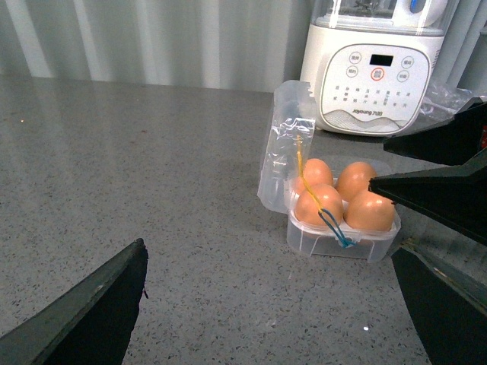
Prompt: Sideways, where's the white Joyoung appliance at (377, 75) compared to the fingertips (m)?
Response: right: 0.196 m

Prompt: How far ahead along the tool axis is the box at (342, 242) from the TCP (m)?
Response: approx. 0.127 m

Prompt: I'm aiming for the box at (342, 242): left or right from here?
Response: right

Prompt: What's the approach-axis offset to the white Joyoung appliance at (377, 75) from the fingertips (m)?
Response: approx. 0.404 m

